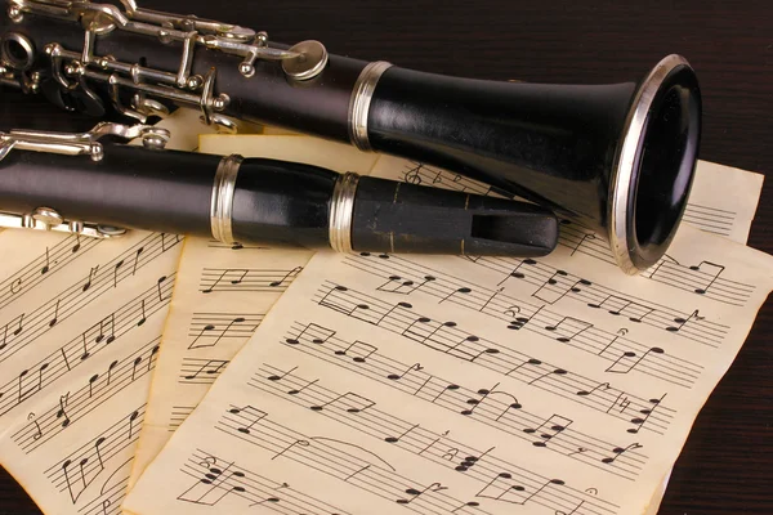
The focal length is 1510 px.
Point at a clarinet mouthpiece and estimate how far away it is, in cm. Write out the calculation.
Position in the image: (447, 223)
Edge pixels: (334, 197), (555, 233)
Apparent size = sqrt((555 - 334)**2 + (233 - 197)**2) = 224 px
Physical size ~ 7.3 cm
Depth = focal length * physical size / apparent size = 1510 * 7.3 / 224 = 49.2 cm
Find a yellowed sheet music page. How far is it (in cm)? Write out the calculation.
Position in the image: (702, 210)
Edge pixels: (374, 171), (756, 206)
Apparent size = sqrt((756 - 374)**2 + (206 - 171)**2) = 384 px
Physical size ~ 13.1 cm
Depth = focal length * physical size / apparent size = 1510 * 13.1 / 384 = 51.5 cm
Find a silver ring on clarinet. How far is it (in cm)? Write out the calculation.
Position in the image: (224, 198)
Edge pixels: (220, 241), (228, 156)
Apparent size = sqrt((228 - 220)**2 + (241 - 156)**2) = 85 px
Physical size ~ 2.8 cm
Depth = focal length * physical size / apparent size = 1510 * 2.8 / 85 = 49.7 cm
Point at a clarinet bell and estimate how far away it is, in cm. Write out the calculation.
Position in the image: (558, 146)
Edge pixels: (370, 104), (692, 174)
Apparent size = sqrt((692 - 370)**2 + (174 - 104)**2) = 330 px
Physical size ~ 10.5 cm
Depth = focal length * physical size / apparent size = 1510 * 10.5 / 330 = 48.0 cm
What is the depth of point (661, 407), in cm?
47.0
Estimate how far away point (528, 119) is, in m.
0.48
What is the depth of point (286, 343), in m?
0.49
